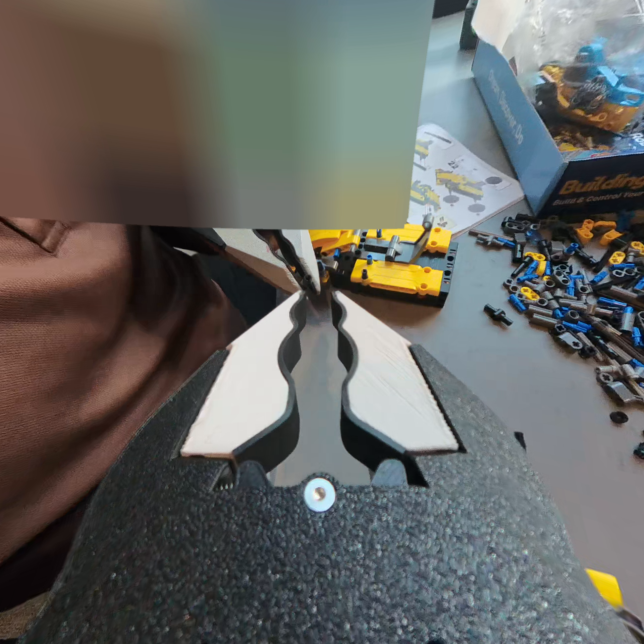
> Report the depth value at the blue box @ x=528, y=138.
about 27.1 centimetres
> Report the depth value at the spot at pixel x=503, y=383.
about 20.2 centimetres
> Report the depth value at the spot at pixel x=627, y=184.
about 22.8 centimetres
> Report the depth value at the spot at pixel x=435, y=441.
about 6.6 centimetres
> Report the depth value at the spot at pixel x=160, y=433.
about 6.7 centimetres
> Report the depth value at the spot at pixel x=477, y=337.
about 22.2 centimetres
